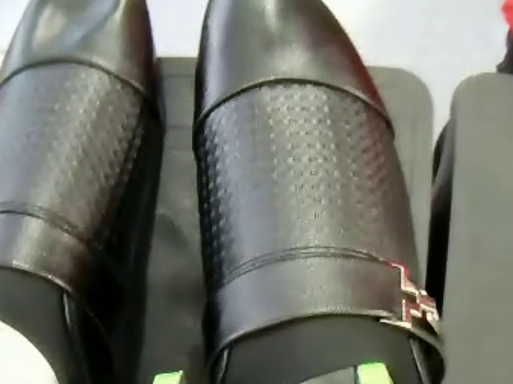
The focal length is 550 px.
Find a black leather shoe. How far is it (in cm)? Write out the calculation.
Position in the image: (306, 222)
Endpoints: (206, 279), (417, 259)
Apparent size = √((417 - 206)² + (279 - 259)²) = 212 px
Physical size ≈ 7.3 cm
Depth = focal length · physical size / apparent size = 550 · 7.3 / 212 = 18.9 cm
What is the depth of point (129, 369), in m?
0.232
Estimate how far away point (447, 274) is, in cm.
24.8
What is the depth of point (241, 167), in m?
0.193
